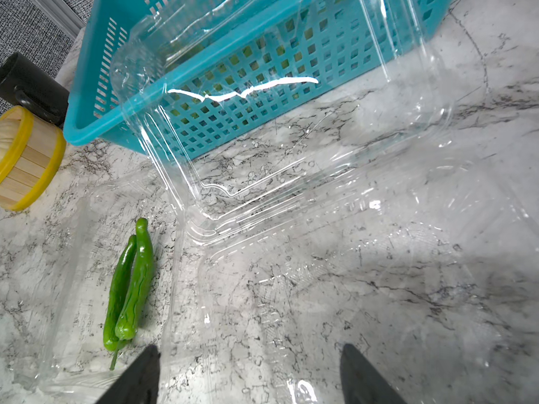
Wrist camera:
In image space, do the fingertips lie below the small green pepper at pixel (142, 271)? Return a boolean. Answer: true
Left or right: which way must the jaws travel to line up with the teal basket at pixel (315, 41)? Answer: right
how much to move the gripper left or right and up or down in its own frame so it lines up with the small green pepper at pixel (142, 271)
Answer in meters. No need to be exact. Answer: 0.11 meters to the left; 0.07 meters down
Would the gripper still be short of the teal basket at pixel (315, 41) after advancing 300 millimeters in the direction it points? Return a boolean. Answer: false
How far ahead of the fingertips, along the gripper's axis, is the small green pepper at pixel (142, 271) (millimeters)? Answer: 137 millimeters
